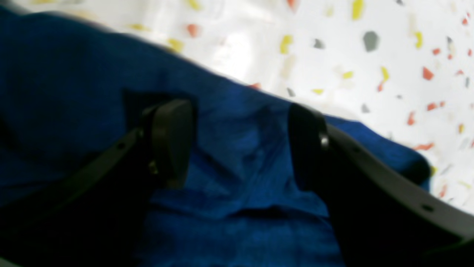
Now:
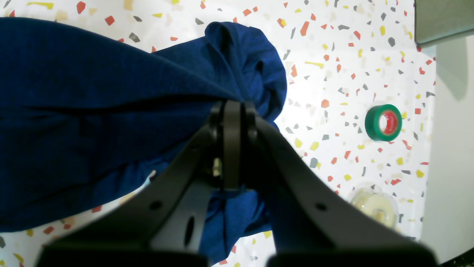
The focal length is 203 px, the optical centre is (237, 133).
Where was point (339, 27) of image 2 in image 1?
out of view
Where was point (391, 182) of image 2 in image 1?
out of view
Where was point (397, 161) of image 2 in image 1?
out of view
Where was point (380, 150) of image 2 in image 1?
out of view
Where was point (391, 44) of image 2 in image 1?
out of view
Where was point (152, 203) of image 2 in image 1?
on the gripper
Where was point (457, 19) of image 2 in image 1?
out of view
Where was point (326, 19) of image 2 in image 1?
out of view
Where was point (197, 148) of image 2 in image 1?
on the gripper
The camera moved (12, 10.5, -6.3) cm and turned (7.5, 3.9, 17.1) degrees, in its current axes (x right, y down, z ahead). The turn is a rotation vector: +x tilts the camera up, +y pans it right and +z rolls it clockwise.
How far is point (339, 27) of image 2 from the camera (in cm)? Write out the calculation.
Match in image 1: out of view, so can't triangulate
Depth: about 28.3 cm
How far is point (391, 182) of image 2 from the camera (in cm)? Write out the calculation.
Match in image 1: out of view, so can't triangulate
Depth: about 31.8 cm
